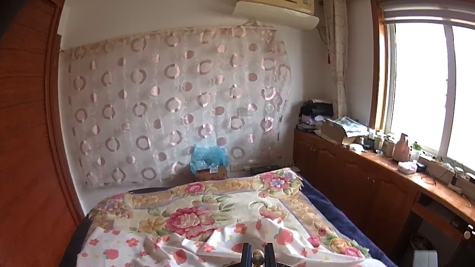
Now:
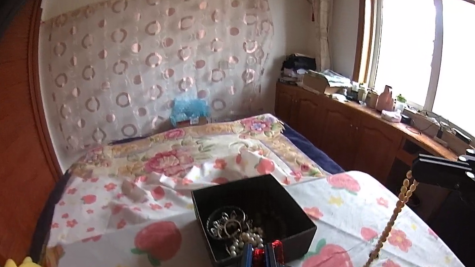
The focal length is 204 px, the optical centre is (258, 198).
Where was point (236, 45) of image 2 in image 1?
[254, 92]
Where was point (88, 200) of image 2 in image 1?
[111, 255]
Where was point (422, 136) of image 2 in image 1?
[437, 186]
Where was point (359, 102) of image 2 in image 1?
[376, 151]
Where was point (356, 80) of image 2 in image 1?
[373, 127]
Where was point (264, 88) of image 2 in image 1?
[283, 136]
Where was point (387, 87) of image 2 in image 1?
[403, 135]
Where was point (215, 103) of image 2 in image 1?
[234, 151]
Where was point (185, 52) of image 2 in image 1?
[204, 98]
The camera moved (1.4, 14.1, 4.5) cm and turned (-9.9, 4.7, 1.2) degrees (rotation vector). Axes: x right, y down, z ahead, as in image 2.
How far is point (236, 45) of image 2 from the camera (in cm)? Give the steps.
In image 1: (254, 92)
Lens distortion: too large to triangulate
Estimated depth ≈ 155.8 cm
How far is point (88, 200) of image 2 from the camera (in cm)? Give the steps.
In image 1: (111, 255)
Lens distortion: too large to triangulate
Estimated depth ≈ 64.3 cm
